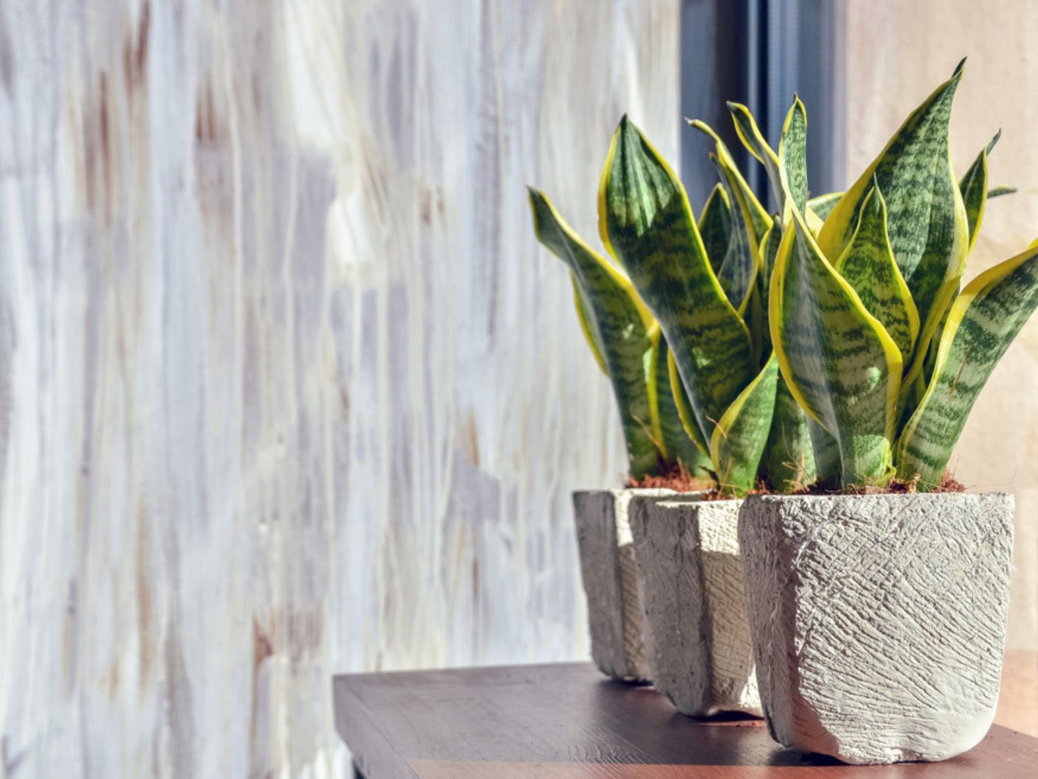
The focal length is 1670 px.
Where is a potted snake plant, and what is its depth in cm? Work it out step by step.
Location: (894, 426)
Edge pixels: (866, 760), (961, 68)
Size in pixels = sqrt((961 - 866)^2 + (760 - 68)^2) = 698 px
Physical size: about 30.1 cm
Distance from the camera = focal length * physical size / size in pixels = 1670 * 30.1 / 698 = 72.0 cm
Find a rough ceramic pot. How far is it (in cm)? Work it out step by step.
Location: (878, 621)
Edge pixels: (855, 498), (904, 760)
Size in pixels = sqrt((904 - 855)^2 + (760 - 498)^2) = 267 px
Physical size: about 11.4 cm
Distance from the camera = focal length * physical size / size in pixels = 1670 * 11.4 / 267 = 71.3 cm
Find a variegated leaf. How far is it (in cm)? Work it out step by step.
Location: (672, 273)
Edge pixels: (618, 125), (729, 405)
Size in pixels = sqrt((729 - 618)^2 + (405 - 125)^2) = 301 px
Physical size: about 14.6 cm
Distance from the camera = focal length * physical size / size in pixels = 1670 * 14.6 / 301 = 81.0 cm
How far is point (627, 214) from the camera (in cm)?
81.0
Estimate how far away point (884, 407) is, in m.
0.72
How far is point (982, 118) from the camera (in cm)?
101.3
